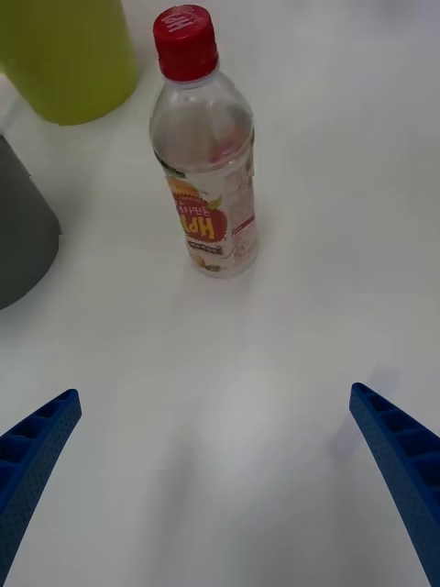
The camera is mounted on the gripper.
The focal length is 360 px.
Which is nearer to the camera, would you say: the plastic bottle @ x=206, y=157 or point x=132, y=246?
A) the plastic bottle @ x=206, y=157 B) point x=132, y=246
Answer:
A) the plastic bottle @ x=206, y=157
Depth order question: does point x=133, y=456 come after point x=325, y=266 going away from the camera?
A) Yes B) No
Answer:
B) No
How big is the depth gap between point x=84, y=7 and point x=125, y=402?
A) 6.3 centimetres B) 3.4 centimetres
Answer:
A) 6.3 centimetres
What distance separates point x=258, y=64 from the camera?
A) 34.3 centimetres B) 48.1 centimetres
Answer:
B) 48.1 centimetres
